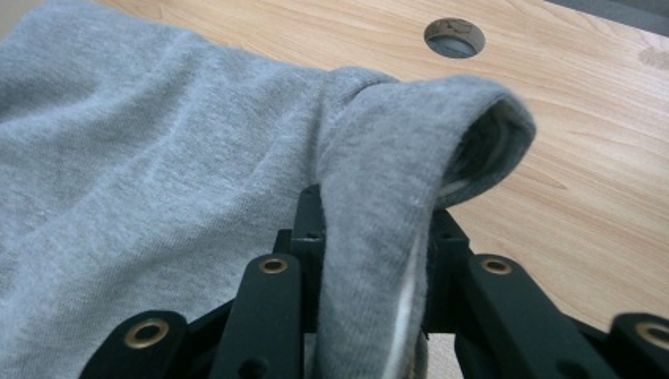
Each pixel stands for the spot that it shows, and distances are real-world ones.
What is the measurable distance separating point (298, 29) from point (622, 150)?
258mm

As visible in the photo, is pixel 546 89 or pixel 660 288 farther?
pixel 546 89

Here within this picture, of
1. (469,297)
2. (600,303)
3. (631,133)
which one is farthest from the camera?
(631,133)

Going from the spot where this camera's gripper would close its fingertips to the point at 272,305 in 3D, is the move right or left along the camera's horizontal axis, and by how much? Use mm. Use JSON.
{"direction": "left", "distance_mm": 19}

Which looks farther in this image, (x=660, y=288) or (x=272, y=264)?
(x=660, y=288)

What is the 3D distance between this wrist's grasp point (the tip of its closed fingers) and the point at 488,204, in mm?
134

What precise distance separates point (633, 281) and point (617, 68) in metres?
0.171

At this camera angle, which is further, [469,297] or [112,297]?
[112,297]

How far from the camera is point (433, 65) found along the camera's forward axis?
269 millimetres

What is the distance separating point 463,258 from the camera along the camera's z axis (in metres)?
0.075

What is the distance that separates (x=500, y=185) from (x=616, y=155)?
8.5 cm

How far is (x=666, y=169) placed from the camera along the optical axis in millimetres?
222

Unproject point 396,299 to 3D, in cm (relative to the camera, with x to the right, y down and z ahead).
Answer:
(1.2, 2.1, 6.6)

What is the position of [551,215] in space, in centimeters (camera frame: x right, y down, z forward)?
(13.4, 1.6, 20.9)

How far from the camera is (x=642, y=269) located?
193mm

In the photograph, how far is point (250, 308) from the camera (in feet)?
0.190

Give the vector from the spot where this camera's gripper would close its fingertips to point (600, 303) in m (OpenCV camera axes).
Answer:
(0.136, 0.056, 0.072)

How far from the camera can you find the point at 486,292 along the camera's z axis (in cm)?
6.2

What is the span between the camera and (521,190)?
21.7cm

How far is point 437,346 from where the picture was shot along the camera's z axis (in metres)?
0.177

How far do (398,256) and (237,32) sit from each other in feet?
0.934

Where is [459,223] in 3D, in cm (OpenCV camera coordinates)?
(7.7, 2.1, 20.8)

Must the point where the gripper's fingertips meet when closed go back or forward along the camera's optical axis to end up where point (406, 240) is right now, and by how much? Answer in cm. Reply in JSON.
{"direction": "back", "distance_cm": 4.5}

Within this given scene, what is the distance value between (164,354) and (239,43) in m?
0.281

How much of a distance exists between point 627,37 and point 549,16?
6.1cm

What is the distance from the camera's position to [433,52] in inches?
10.82

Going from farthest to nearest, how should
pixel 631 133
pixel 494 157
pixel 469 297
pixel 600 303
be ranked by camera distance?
pixel 631 133 → pixel 600 303 → pixel 494 157 → pixel 469 297
